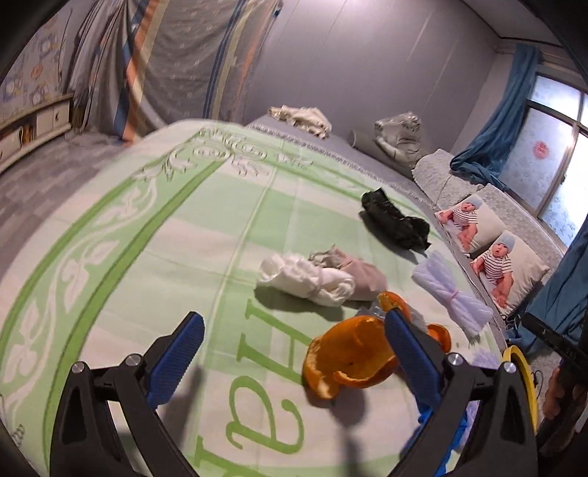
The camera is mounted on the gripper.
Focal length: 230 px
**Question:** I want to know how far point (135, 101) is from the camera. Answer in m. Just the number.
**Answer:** 1.23

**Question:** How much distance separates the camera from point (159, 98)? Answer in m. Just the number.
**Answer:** 1.28

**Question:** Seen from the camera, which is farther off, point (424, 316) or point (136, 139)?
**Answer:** point (136, 139)

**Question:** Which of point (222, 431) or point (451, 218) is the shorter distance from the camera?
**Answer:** point (222, 431)

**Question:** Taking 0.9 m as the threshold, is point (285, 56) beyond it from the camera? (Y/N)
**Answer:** Y

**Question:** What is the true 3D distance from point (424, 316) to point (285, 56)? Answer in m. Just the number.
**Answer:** 2.26

